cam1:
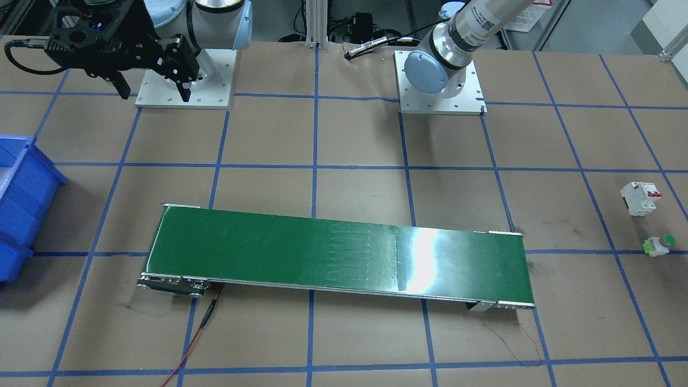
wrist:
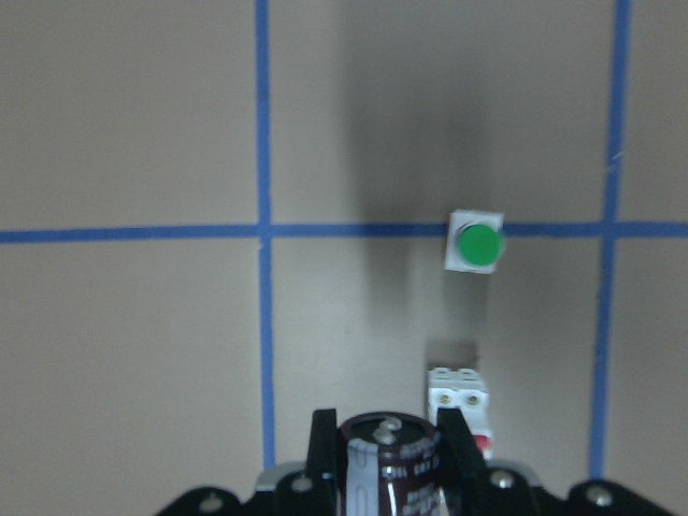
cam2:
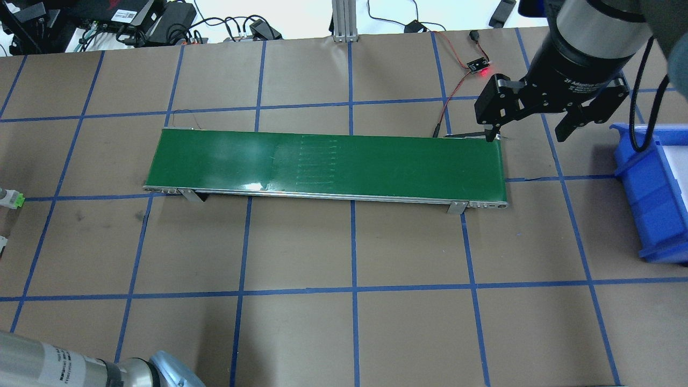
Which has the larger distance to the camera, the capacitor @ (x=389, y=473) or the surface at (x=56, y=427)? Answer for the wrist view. Comparing the surface at (x=56, y=427) and the capacitor @ (x=389, y=473), the more distant object is the surface at (x=56, y=427).
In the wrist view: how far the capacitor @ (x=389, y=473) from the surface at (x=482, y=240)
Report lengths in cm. Straight-line distance, the capacitor @ (x=389, y=473) to the surface at (x=482, y=240): 19.5 cm.
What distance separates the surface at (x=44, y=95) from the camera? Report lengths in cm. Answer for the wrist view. The surface at (x=44, y=95) appears at a camera distance of 35.5 cm.
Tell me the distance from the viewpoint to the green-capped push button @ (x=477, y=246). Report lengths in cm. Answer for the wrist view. From where the picture was taken, the green-capped push button @ (x=477, y=246) is about 30.5 cm away.
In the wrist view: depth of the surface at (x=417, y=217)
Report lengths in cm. The distance from the camera to the surface at (x=417, y=217) comes out to 33.7 cm.
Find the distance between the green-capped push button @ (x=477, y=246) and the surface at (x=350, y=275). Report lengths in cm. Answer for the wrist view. As the crow flies, the green-capped push button @ (x=477, y=246) to the surface at (x=350, y=275) is 9.0 cm.
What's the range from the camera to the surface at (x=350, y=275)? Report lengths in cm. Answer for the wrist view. The surface at (x=350, y=275) sits 34.5 cm from the camera.
